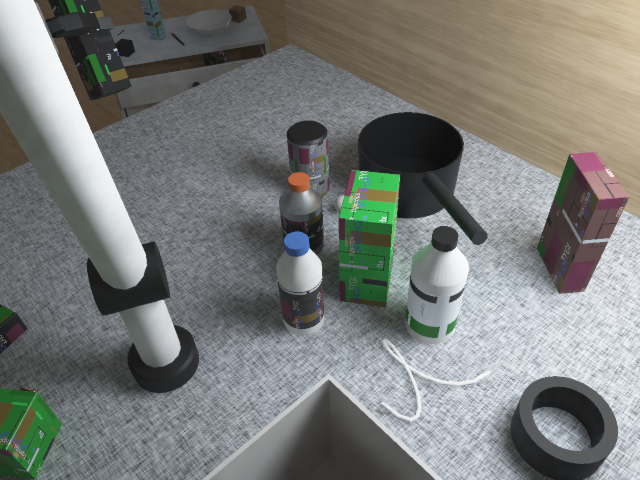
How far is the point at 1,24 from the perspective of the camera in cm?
32.0

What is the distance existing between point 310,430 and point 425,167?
58.3 centimetres

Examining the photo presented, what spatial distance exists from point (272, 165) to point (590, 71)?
0.541 metres

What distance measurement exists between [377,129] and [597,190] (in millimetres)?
397

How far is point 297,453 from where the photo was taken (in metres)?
0.572

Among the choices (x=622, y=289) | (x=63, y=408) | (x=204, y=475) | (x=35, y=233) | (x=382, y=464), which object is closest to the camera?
(x=382, y=464)

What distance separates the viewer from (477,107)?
1036 mm

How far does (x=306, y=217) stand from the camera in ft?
2.646

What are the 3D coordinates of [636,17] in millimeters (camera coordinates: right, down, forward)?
(425, -299, 755)

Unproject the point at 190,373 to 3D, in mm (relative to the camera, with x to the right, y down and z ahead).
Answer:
(-166, 171, 718)

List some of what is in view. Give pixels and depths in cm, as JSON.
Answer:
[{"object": "box", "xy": [367, 237], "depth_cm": 70.3}]

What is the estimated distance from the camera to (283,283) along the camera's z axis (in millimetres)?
701

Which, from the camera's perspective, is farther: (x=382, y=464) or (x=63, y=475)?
(x=63, y=475)

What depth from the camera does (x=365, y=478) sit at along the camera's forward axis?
0.599 metres

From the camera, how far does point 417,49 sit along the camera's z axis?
3.520ft

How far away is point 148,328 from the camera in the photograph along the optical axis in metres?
0.645

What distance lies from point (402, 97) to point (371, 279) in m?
0.550

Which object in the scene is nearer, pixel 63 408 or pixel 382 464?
pixel 382 464
